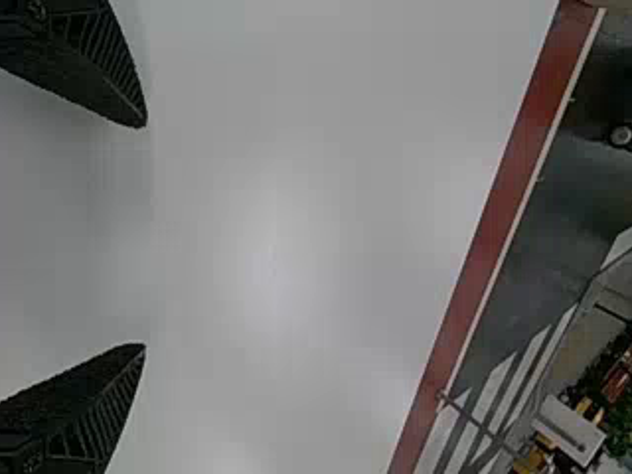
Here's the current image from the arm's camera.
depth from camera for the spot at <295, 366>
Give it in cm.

36.2 cm

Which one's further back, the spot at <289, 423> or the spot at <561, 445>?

the spot at <561, 445>

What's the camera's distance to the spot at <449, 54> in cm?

30.9 cm

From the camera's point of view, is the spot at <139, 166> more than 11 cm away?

yep

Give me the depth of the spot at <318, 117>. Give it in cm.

25.5 cm

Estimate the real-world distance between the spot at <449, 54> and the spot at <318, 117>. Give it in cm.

12.5 cm

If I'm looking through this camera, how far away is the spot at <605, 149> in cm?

339.5 cm

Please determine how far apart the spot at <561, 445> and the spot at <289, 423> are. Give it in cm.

736.5 cm

